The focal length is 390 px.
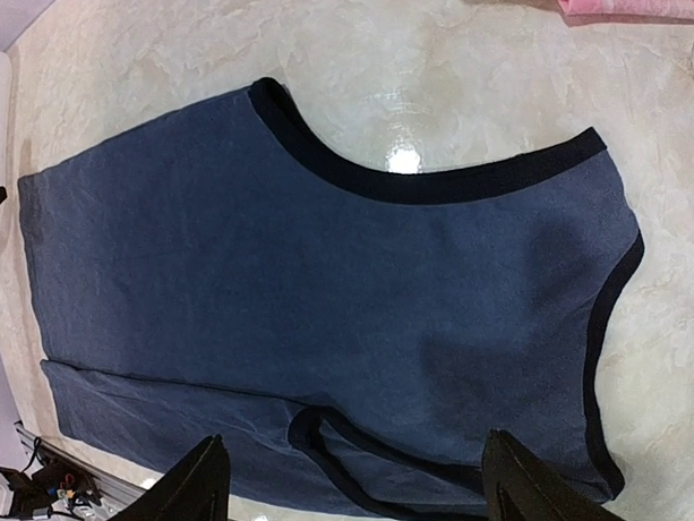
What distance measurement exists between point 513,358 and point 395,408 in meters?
0.095

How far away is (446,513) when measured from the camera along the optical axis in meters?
0.275

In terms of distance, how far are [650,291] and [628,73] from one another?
0.496ft

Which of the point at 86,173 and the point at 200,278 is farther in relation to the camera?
the point at 86,173

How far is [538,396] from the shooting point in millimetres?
240

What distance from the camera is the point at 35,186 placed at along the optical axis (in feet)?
1.313

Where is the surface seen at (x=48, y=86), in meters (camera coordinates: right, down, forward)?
(-0.403, -0.233, 0.375)

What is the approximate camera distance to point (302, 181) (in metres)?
0.274

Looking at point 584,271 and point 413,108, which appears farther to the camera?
point 413,108

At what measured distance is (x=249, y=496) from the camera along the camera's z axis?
1.108ft

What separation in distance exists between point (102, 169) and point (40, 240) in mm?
182

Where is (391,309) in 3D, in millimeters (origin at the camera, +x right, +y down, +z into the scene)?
(31, 34, 266)

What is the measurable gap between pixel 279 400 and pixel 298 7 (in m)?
0.320

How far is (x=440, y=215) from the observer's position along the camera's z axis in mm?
246

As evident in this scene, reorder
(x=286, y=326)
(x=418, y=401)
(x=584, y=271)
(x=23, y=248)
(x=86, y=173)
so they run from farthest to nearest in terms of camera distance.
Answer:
(x=23, y=248) > (x=86, y=173) > (x=286, y=326) > (x=418, y=401) > (x=584, y=271)

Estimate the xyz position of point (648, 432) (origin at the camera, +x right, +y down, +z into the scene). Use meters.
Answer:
(0.235, 0.134, 0.217)

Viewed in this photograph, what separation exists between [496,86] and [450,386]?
210mm

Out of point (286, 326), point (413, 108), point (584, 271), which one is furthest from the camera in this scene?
point (286, 326)

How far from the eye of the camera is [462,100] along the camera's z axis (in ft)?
0.768

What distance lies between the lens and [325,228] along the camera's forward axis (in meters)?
0.273

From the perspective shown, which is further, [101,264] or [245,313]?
[101,264]

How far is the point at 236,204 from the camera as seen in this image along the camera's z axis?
0.966 feet

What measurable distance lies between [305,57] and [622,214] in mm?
247
